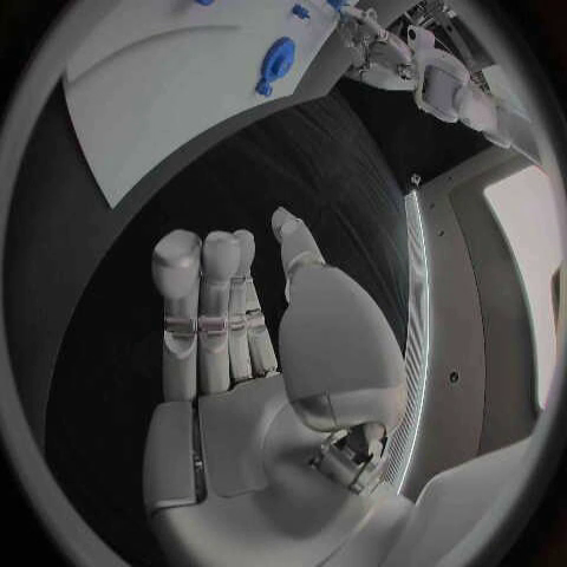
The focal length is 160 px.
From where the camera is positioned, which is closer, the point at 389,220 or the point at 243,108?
the point at 243,108

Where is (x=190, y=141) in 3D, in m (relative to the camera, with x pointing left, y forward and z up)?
(0.114, 0.156, 0.147)

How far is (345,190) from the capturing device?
101.5 centimetres

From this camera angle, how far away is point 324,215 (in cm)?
84.3

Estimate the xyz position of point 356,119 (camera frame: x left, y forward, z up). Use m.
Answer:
(-1.054, 1.585, 1.787)

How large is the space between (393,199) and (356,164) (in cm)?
90.2

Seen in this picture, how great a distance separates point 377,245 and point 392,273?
29.3cm

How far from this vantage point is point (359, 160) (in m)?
1.29

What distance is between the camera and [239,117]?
0.20 metres

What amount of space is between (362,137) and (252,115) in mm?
2069

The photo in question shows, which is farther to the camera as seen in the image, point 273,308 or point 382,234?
point 382,234

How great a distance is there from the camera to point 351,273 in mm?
873

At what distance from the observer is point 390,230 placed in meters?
1.35

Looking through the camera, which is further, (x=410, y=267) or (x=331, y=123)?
(x=410, y=267)

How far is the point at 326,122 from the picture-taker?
111.6 cm

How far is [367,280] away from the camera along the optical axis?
3.157 feet

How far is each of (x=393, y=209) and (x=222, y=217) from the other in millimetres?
1959
